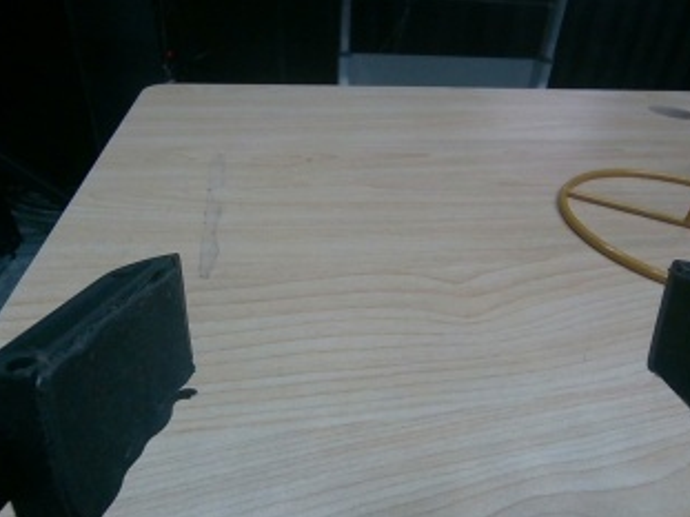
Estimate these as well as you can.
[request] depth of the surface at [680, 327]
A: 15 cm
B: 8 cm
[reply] B
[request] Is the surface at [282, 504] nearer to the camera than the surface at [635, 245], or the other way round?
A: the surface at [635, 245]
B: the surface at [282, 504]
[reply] B
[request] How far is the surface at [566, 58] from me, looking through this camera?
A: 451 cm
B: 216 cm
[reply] B
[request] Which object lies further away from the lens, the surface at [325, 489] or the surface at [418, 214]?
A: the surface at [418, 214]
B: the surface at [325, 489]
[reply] A
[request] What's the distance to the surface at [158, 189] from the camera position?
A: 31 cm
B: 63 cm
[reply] A
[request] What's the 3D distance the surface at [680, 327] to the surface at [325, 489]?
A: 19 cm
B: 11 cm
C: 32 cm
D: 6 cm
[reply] B
